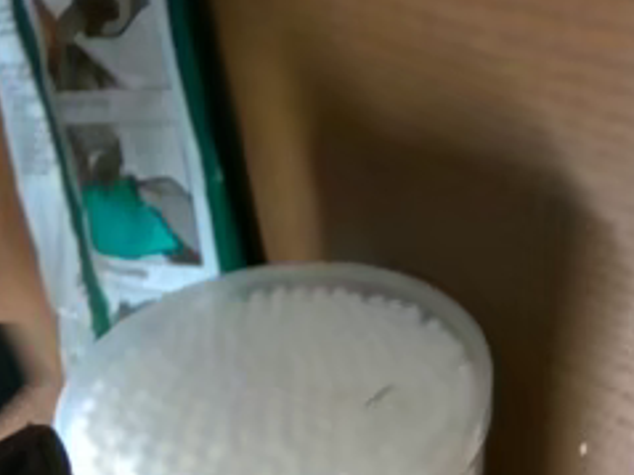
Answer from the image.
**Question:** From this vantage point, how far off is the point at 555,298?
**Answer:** 6.4 inches.

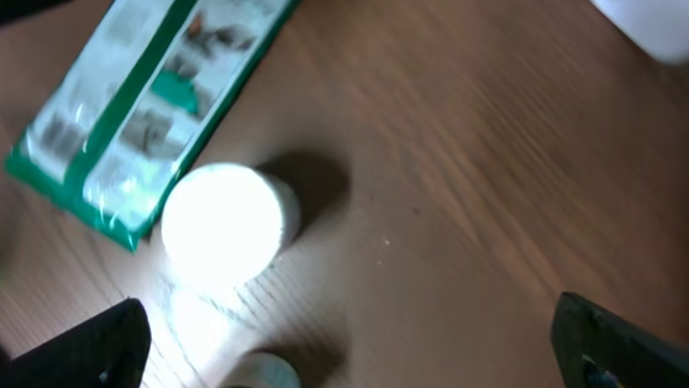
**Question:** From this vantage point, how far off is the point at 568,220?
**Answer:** 12.7 inches.

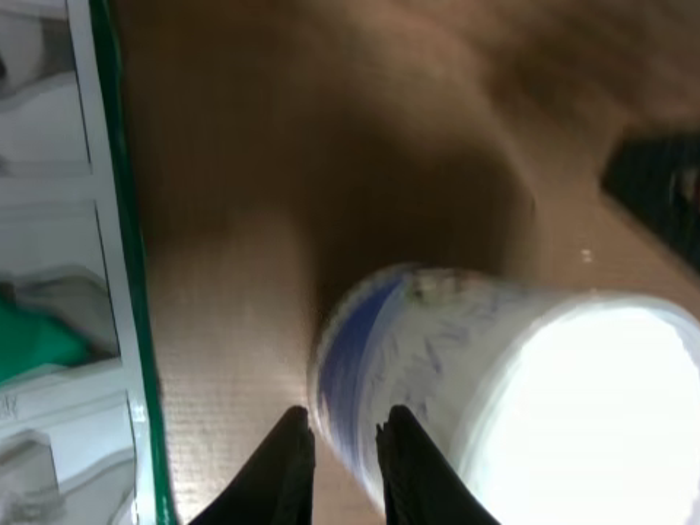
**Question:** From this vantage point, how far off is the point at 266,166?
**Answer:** 5.5 inches.

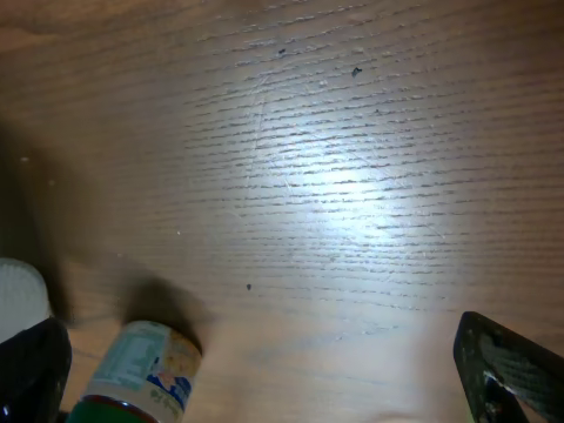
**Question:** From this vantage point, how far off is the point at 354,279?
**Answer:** 8.0 inches.

